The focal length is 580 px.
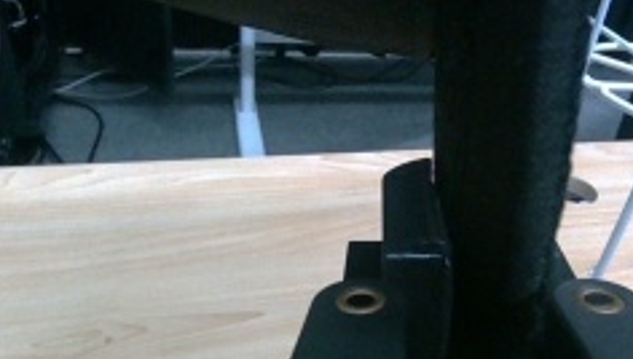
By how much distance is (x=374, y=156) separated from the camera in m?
0.554

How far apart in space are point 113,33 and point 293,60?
27.71 inches

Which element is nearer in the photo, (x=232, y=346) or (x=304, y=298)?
(x=232, y=346)

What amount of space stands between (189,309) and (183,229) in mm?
82

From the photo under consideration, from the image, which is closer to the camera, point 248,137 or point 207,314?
point 207,314

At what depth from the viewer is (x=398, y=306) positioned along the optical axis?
0.072 meters

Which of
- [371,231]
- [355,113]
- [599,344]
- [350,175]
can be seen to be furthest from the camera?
[355,113]

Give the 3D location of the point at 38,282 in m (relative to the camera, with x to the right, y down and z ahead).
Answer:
(-0.174, 0.066, 0.390)

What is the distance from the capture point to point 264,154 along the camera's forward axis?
162.4 centimetres

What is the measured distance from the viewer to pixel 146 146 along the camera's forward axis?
162.8 cm

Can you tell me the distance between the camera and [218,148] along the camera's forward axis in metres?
1.639

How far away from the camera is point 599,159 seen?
0.589 m

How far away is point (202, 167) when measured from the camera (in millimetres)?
517

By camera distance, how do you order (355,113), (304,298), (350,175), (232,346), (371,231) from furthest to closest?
(355,113) > (350,175) > (371,231) > (304,298) > (232,346)

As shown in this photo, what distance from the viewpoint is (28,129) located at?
4.855 ft

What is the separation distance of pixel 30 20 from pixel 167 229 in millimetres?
1378

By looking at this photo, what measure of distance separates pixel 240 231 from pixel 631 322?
393 millimetres

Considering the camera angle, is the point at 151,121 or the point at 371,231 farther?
the point at 151,121

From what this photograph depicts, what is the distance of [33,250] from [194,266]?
10.7cm

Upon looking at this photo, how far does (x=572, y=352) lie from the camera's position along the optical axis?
6.6 cm

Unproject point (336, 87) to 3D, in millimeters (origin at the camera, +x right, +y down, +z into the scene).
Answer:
(77, -326, 2060)

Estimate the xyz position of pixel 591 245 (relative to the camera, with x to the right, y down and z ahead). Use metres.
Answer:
(0.232, 0.055, 0.464)

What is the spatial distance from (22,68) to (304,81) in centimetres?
87.8
